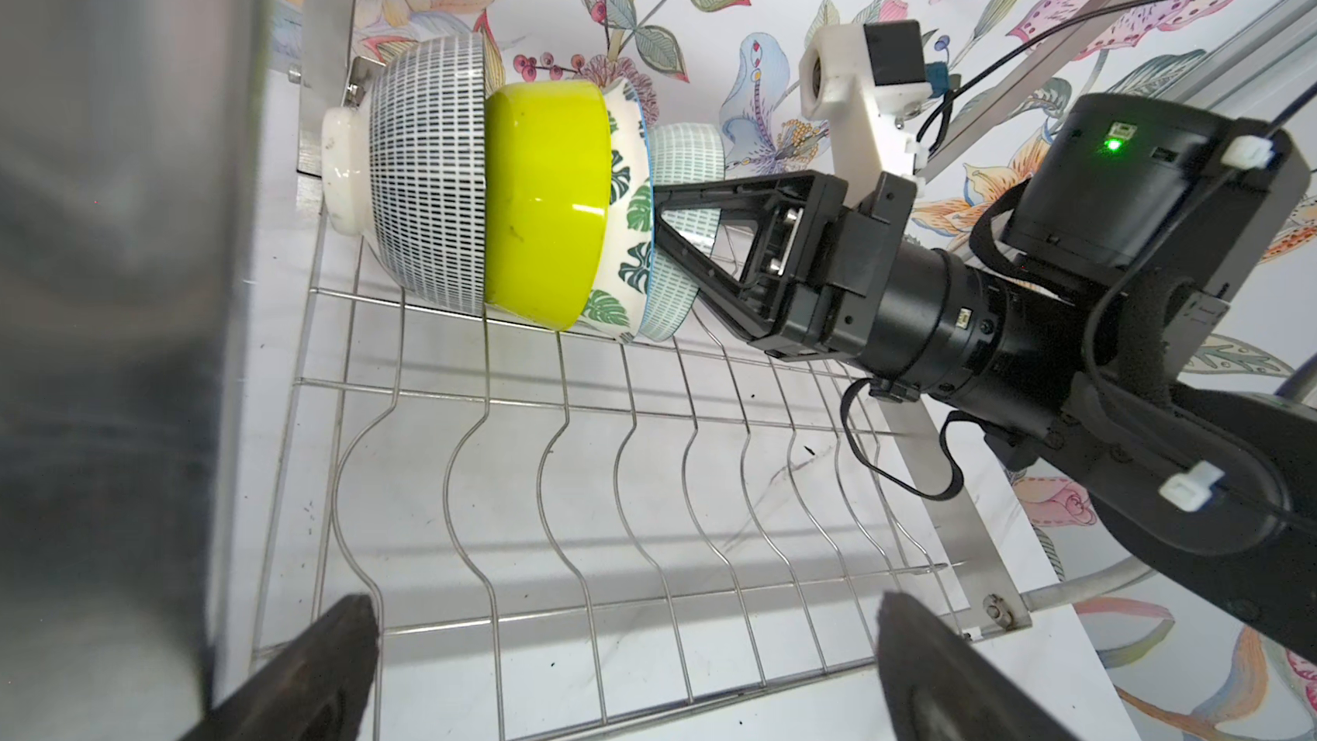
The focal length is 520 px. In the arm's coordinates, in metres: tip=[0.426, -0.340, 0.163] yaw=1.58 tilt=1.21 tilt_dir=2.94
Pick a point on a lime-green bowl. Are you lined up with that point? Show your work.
Lime-green bowl: pixel (546, 200)
Going straight down, the gripper lands at: (429, 718)
Offset right in the image ≈ -0.014 m, after correcting for the viewing angle (in raw pixels, the point is right of the landing spot)
Offset up in the image ≈ 0.148 m
Image right, in the arm's axes = (cos(yaw), sin(yaw)) = (cos(1.58), sin(1.58)) = (-0.009, 1.000)
Image up, in the arm's axes = (-sin(yaw), cos(yaw)) = (-1.000, -0.009)
Move = offset right × image right + offset up × image up = -0.014 × (-0.009, 1.000) + 0.148 × (-1.000, -0.009) = (-0.148, -0.015) m
New position = tip + move = (0.426, -0.340) + (-0.148, -0.015) = (0.278, -0.355) m
Distance to move = √((-0.148)² + (-0.015)²) = 0.149 m
Lined up (within 0.02 m)? 0.149 ≥ 0.02, so no
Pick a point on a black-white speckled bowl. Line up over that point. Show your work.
Black-white speckled bowl: pixel (430, 185)
Going straight down, the gripper lands at: (429, 718)
Offset right in the image ≈ -0.055 m
Offset up in the image ≈ 0.136 m
Image right, in the arm's axes = (cos(yaw), sin(yaw)) = (cos(1.58), sin(1.58)) = (-0.009, 1.000)
Image up, in the arm's axes = (-sin(yaw), cos(yaw)) = (-1.000, -0.009)
Move = offset right × image right + offset up × image up = -0.055 × (-0.009, 1.000) + 0.136 × (-1.000, -0.009) = (-0.136, -0.056) m
New position = tip + move = (0.426, -0.340) + (-0.136, -0.056) = (0.290, -0.396) m
Distance to move = √((-0.136)² + (-0.056)²) = 0.147 m
Lined up before moving (within 0.02 m)? 0.147 ≥ 0.02, so no
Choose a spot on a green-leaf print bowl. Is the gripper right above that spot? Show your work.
Green-leaf print bowl: pixel (627, 200)
Going straight down, the gripper lands at: (429, 718)
Offset right in the image ≈ 0.016 m
Offset up in the image ≈ 0.153 m
Image right, in the arm's axes = (cos(yaw), sin(yaw)) = (cos(1.58), sin(1.58)) = (-0.009, 1.000)
Image up, in the arm's axes = (-sin(yaw), cos(yaw)) = (-1.000, -0.009)
Move = offset right × image right + offset up × image up = 0.016 × (-0.009, 1.000) + 0.153 × (-1.000, -0.009) = (-0.153, 0.015) m
New position = tip + move = (0.426, -0.340) + (-0.153, 0.015) = (0.273, -0.325) m
Distance to move = √((-0.153)² + 0.015²) = 0.154 m
Lined up (within 0.02 m)? 0.154 ≥ 0.02, so no
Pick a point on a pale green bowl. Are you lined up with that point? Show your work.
Pale green bowl: pixel (683, 151)
Going straight down, the gripper lands at: (429, 718)
Offset right in the image ≈ 0.044 m
Offset up in the image ≈ 0.198 m
Image right, in the arm's axes = (cos(yaw), sin(yaw)) = (cos(1.58), sin(1.58)) = (-0.009, 1.000)
Image up, in the arm's axes = (-sin(yaw), cos(yaw)) = (-1.000, -0.009)
Move = offset right × image right + offset up × image up = 0.044 × (-0.009, 1.000) + 0.198 × (-1.000, -0.009) = (-0.198, 0.042) m
New position = tip + move = (0.426, -0.340) + (-0.198, 0.042) = (0.228, -0.298) m
Distance to move = √((-0.198)² + 0.042²) = 0.202 m
Lined up (within 0.02 m)? 0.202 ≥ 0.02, so no
